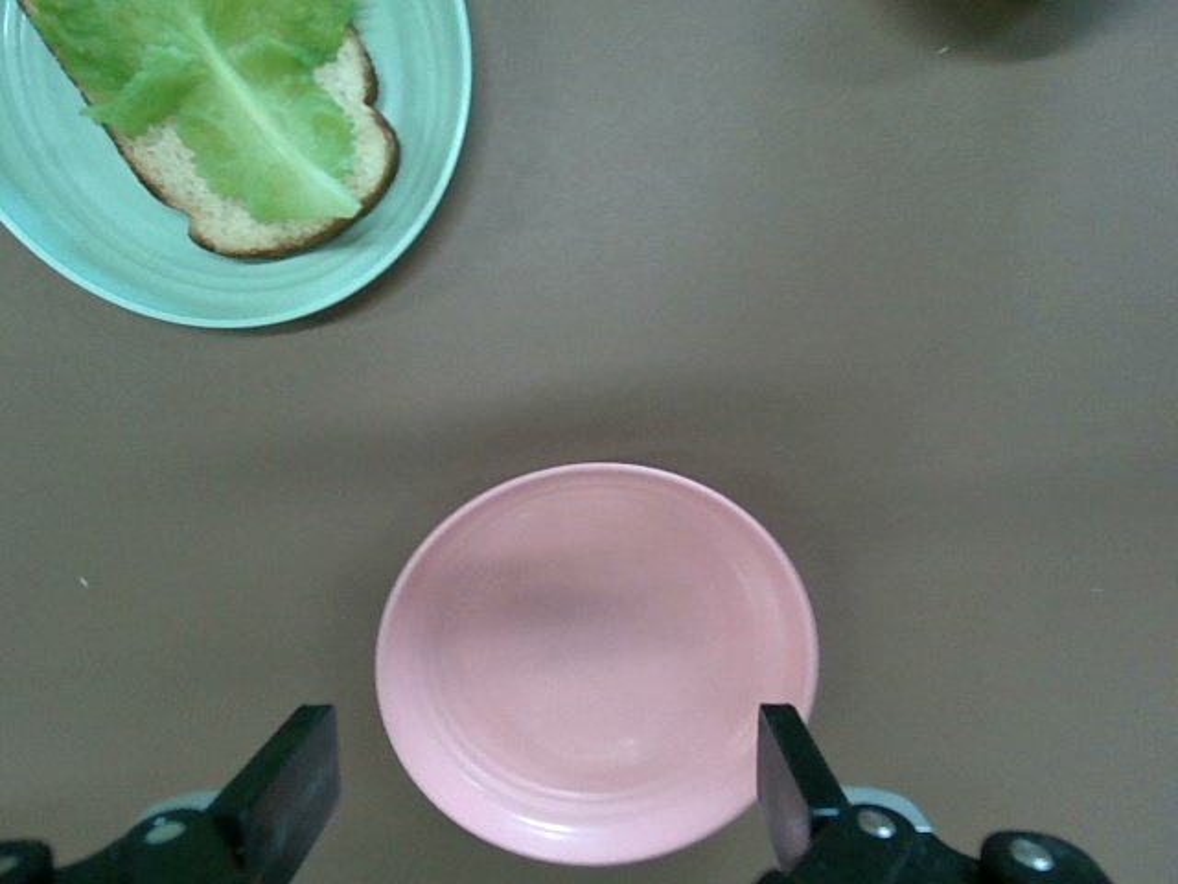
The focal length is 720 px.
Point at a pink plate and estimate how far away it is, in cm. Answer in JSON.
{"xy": [589, 645], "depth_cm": 34.4}
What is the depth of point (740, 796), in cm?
34.4
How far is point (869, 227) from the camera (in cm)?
31.1
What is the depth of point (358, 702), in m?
0.35
